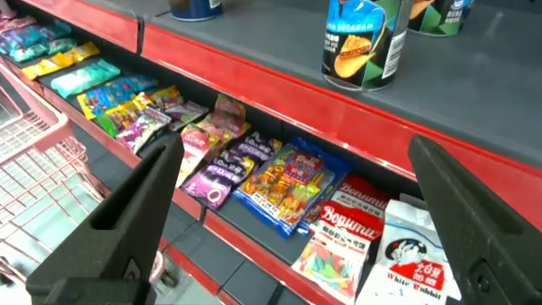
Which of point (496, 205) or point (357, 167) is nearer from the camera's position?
point (496, 205)

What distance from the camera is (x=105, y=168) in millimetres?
1318

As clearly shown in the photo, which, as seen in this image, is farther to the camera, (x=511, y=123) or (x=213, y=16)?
(x=213, y=16)

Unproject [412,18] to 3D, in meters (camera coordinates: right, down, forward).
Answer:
(0.158, -0.149, 0.325)

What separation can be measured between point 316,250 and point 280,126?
361 mm

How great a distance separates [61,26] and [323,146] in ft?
4.532

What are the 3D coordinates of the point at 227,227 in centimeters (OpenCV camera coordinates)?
(-9.4, 16.6, 64.6)

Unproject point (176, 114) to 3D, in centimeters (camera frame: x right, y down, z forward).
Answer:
(-28.9, -11.5, 90.8)

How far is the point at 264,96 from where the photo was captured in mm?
283

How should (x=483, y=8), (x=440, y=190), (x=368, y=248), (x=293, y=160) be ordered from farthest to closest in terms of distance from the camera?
(x=293, y=160) → (x=368, y=248) → (x=483, y=8) → (x=440, y=190)

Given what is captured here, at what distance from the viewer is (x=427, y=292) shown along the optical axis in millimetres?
502

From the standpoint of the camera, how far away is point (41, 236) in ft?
3.976

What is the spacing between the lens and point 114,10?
41.4 centimetres

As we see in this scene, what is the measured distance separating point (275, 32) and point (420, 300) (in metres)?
0.492

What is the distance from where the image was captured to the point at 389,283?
20.33 inches

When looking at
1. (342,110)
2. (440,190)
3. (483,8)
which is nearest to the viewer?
(440,190)

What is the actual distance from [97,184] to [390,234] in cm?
115.5

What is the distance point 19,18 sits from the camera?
148.6 centimetres

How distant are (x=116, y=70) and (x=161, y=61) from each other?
875 mm

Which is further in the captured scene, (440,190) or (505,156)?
(505,156)

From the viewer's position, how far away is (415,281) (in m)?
0.512

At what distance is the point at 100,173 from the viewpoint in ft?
4.276

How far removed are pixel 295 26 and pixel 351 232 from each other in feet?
1.288
